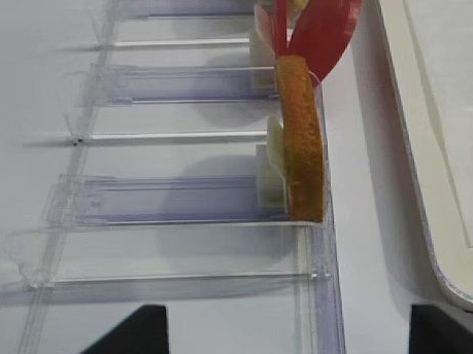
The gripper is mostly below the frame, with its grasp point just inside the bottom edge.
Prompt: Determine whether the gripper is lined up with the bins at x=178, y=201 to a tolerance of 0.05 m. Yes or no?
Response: No

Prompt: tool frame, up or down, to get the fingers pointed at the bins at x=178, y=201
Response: Down

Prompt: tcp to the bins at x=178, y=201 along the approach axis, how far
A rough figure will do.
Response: 22 cm

